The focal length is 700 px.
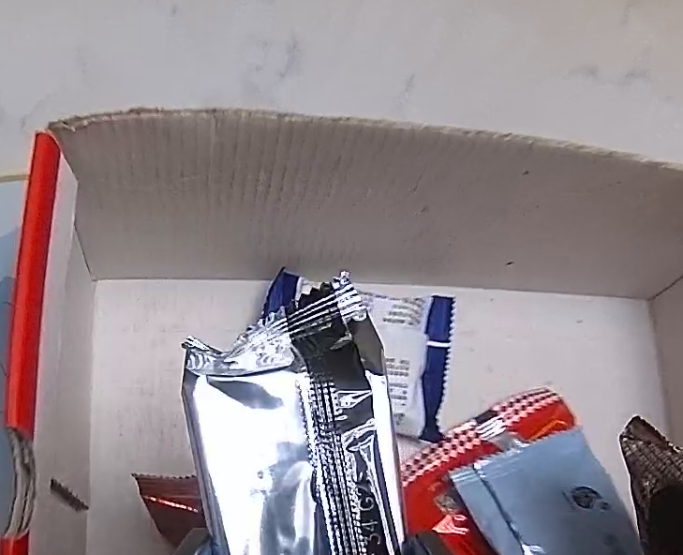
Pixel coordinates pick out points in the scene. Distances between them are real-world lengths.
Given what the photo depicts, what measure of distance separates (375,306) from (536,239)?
0.073 meters

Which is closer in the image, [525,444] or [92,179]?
[92,179]

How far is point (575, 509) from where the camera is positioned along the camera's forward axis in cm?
24.2

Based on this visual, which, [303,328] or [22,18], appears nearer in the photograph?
[303,328]

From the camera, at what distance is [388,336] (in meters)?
0.286

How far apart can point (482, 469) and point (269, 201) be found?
5.05 inches

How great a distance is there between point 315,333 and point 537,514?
0.139 m

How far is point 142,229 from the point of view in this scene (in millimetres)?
259

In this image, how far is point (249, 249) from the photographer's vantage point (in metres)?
0.280

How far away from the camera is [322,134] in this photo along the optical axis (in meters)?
0.222

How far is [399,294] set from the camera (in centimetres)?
31.5

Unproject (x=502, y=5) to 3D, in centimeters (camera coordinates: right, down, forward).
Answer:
(10.2, -17.6, 41.8)

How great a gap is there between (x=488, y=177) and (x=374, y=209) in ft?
0.144

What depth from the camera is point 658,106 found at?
41.1 cm

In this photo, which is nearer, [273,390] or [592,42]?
[273,390]

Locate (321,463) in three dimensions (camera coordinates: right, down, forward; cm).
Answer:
(-0.4, 3.9, 14.4)

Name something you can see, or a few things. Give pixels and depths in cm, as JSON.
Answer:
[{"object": "light blue packet", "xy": [556, 504], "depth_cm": 24.4}, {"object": "open cardboard box", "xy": [369, 204], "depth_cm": 25.7}, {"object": "red checked packet", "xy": [472, 448], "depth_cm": 28.0}, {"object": "long silver foil snack packet", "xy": [294, 504], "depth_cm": 14.0}]

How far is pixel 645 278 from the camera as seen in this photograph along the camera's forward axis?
31.9cm
